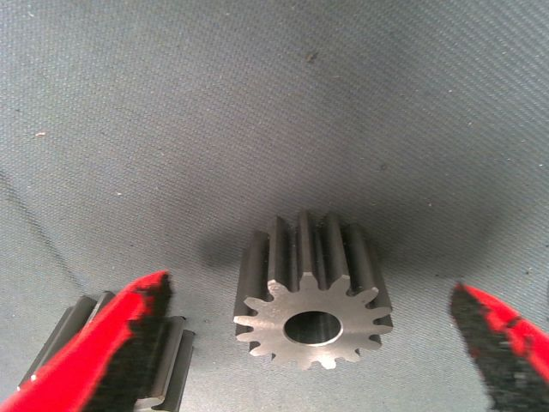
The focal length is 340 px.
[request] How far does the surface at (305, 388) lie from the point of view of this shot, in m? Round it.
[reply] About 0.17 metres.
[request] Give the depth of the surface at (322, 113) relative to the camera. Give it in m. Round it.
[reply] About 0.08 metres.
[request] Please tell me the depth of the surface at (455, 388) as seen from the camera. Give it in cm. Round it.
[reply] About 17 centimetres.
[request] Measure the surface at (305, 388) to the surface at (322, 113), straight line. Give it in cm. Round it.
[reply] About 14 centimetres.
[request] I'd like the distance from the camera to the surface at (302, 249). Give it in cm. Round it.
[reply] About 8 centimetres.
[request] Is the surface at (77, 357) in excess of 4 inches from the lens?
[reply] Nope.
